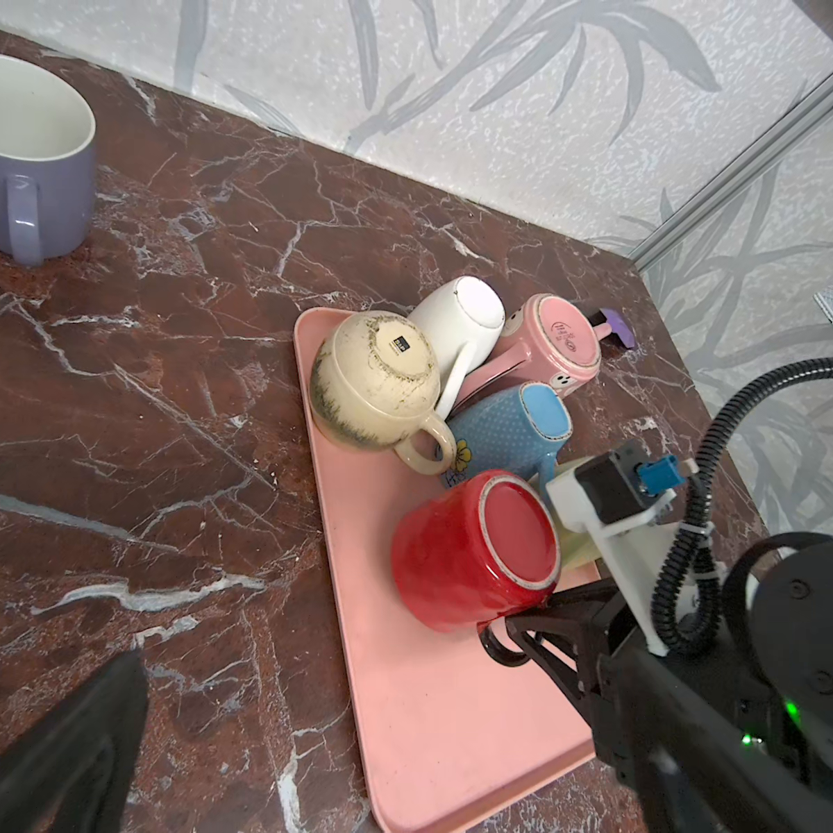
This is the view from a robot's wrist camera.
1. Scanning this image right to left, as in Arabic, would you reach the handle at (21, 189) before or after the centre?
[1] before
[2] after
[2] after
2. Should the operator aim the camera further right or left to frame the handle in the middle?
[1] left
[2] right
[1] left
